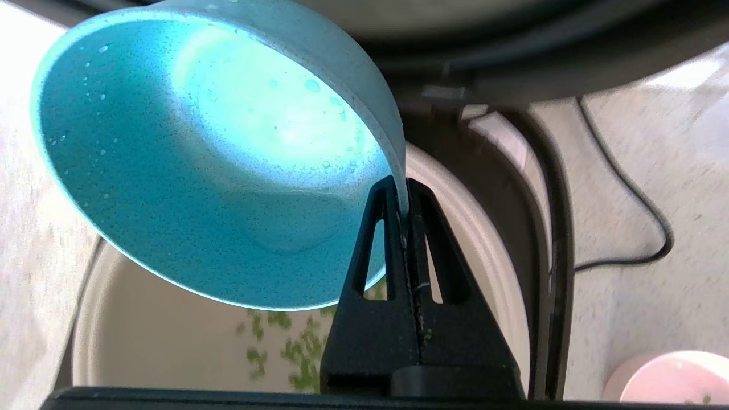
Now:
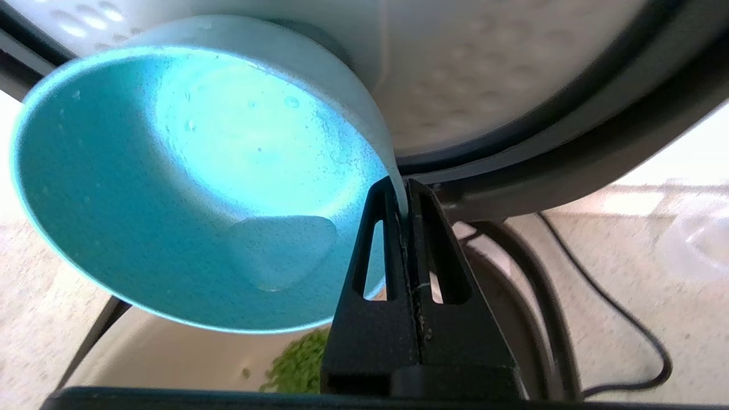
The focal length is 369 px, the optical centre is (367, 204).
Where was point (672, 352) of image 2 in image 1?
[677, 232]
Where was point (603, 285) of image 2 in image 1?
[623, 165]
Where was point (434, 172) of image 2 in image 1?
[441, 54]
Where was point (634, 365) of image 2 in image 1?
[635, 243]
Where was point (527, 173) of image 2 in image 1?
[555, 58]
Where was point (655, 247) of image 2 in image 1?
[693, 125]
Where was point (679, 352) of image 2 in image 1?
[684, 232]
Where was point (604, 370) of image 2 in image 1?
[604, 247]
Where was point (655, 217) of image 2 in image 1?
[703, 91]
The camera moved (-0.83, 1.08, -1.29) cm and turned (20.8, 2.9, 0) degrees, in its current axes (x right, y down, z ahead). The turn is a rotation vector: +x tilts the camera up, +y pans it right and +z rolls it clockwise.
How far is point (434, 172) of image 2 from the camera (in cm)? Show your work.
Same point in image 1: (441, 54)
Lens distortion: small
With the camera's turn undone = (441, 54) rotated by (-20.8, -2.9, 0) degrees = (417, 196)
Disparity in y = 196 - 172 = 24 px
Pixels from centre = 196 - 204 = -8 px
Depth = (focal length * move down - pixels from centre * move ahead) / disparity = (369 * 1.08 - (-8) * (-1.29)) / 24 = (398.52 - 10.32) / 24 = 388.2 / 24 = 16.2 cm
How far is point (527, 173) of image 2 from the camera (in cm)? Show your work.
Same point in image 1: (555, 58)
Lens distortion: small
With the camera's turn undone = (555, 58) rotated by (-20.8, -2.9, 0) degrees = (520, 201)
Disparity in y = 201 - 173 = 28 px
Pixels from centre = 201 - 204 = -3 px
Depth = (focal length * move down - pixels from centre * move ahead) / disparity = (369 * 1.08 - (-3) * (-1.29)) / 28 = (398.52 - 3.87) / 28 = 394.65 / 28 = 14.1 cm
